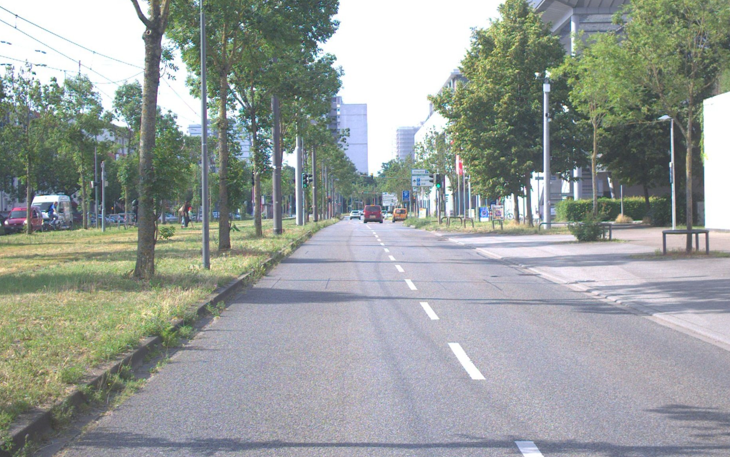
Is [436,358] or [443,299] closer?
[436,358]

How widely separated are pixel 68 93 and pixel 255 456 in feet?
183

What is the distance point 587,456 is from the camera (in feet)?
27.0

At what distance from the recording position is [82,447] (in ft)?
27.5

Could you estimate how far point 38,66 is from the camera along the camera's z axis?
60818 mm

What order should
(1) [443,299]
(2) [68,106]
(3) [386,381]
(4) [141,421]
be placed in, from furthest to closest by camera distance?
(2) [68,106]
(1) [443,299]
(3) [386,381]
(4) [141,421]

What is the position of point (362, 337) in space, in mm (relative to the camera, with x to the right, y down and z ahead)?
(-34, 1210, 15083)

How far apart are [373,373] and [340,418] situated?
8.09ft

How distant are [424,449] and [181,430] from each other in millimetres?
1702

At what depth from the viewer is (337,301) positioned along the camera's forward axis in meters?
20.5

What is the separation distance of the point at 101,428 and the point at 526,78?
2229 inches

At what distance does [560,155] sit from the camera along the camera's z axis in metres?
62.4

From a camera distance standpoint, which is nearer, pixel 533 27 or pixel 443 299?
pixel 443 299

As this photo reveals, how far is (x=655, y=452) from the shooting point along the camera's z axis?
8.45 m

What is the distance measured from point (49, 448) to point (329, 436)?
1798 mm

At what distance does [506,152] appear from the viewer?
64067 mm

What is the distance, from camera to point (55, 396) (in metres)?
9.27

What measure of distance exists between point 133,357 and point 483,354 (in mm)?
3684

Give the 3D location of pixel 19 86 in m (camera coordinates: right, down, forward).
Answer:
(-12.70, -5.17, 49.78)

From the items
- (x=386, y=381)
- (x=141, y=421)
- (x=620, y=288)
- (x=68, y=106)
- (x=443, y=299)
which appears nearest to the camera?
(x=141, y=421)

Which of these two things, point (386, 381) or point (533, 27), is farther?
point (533, 27)

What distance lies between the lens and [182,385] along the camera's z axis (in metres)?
11.1

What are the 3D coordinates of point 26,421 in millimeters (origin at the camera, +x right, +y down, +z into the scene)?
(-2089, 1183, 8363)
